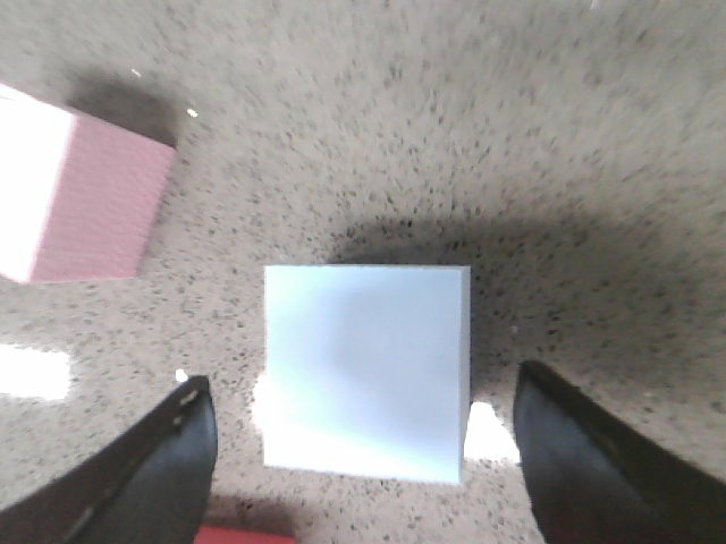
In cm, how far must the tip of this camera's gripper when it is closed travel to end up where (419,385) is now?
4.1

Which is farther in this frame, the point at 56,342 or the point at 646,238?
the point at 56,342

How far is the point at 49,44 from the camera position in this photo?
25.4 cm

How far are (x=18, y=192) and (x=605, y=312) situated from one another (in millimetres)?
207

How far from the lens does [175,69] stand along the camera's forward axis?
9.47 inches

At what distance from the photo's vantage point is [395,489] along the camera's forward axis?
0.724ft

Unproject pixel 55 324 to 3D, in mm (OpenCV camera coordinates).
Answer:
(-139, 30, 257)

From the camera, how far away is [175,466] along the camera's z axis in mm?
91

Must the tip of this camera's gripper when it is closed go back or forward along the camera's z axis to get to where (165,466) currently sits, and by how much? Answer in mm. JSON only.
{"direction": "back", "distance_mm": 29}

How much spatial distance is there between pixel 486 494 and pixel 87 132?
0.193 metres

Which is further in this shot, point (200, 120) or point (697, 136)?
point (200, 120)

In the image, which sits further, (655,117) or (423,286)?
(655,117)

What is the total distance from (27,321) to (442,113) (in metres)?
0.208

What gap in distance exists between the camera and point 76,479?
7.7 cm

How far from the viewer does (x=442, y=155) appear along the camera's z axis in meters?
0.215

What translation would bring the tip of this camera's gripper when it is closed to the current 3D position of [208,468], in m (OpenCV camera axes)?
(-0.031, 0.007, -0.011)

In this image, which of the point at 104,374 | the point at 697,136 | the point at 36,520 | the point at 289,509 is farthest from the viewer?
the point at 104,374

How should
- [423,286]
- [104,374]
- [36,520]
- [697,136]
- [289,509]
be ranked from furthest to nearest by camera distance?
[104,374] > [289,509] > [697,136] > [423,286] > [36,520]

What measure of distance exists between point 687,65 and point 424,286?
0.129m

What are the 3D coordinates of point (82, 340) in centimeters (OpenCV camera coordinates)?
(-12.5, 3.7, 25.4)

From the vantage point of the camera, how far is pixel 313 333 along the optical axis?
0.161 metres

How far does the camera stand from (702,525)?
0.061 metres

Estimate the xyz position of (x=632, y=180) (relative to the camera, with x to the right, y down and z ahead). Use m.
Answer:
(0.097, -0.028, 0.200)

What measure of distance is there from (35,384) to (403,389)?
193mm

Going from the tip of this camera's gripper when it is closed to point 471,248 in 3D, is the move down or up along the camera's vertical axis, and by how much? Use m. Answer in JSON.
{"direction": "up", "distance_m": 0.036}

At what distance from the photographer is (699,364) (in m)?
0.196

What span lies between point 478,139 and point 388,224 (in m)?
0.047
